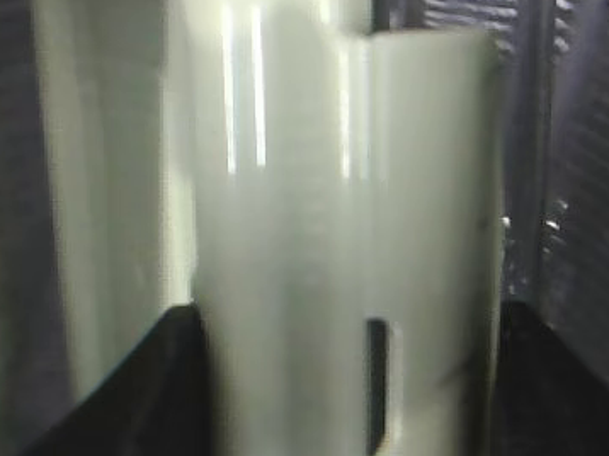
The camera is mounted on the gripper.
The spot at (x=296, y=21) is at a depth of 8.9 cm.
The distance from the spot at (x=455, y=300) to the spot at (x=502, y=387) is 1.3 cm.
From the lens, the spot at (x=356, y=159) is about 9.1 cm away.
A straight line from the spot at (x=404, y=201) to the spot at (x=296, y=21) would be 2.3 cm long.
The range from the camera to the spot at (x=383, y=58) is 8.8 cm.
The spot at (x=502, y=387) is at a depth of 10.2 cm.
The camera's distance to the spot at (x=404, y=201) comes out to 9.3 cm.
